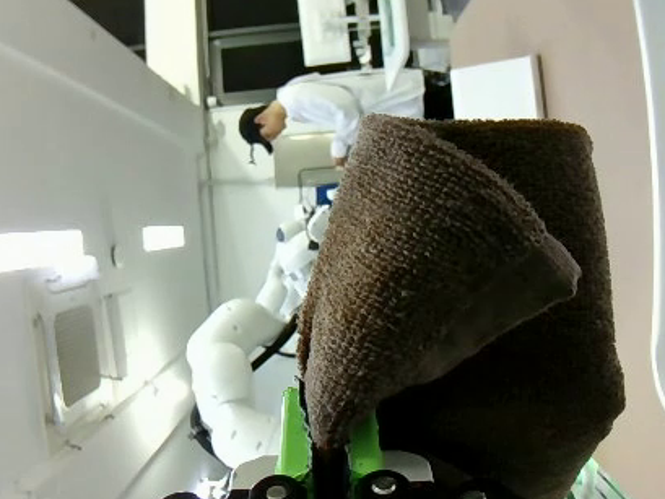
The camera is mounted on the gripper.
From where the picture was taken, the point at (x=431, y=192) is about 0.12 metres away.
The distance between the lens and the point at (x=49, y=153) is 2.95 metres.
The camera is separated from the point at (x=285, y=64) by 6.26 metres.
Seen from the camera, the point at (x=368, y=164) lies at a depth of 0.13 metres.
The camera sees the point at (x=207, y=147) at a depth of 6.11 metres.
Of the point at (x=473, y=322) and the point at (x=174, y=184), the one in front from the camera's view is the point at (x=473, y=322).
